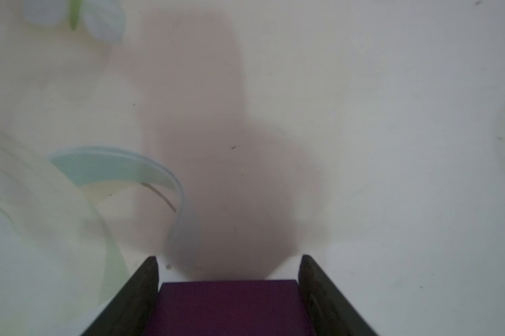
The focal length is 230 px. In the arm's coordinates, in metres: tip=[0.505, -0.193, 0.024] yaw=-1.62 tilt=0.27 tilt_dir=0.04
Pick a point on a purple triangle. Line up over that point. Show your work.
Purple triangle: at (230, 313)
Spot straight below the gripper: (231, 251)
Error right in the image ≈ 0.000 m
Error up in the image ≈ -0.007 m
Image right, in the arm's axes = (cos(yaw), sin(yaw)) = (cos(-1.62), sin(-1.62)) = (-0.049, -0.999)
Image up, in the arm's axes = (-sin(yaw), cos(yaw)) = (0.999, -0.049)
Move = error right × image right + error up × image up = 0.000 × (-0.049, -0.999) + (-0.007) × (0.999, -0.049) = (-0.007, 0.000) m
Goal = tip + move = (0.505, -0.193) + (-0.007, 0.000) = (0.498, -0.193) m
Length of the move = √((-0.007)² + 0.000²) = 0.007 m
Lined up already (within 0.02 m)? 0.007 < 0.02, so yes
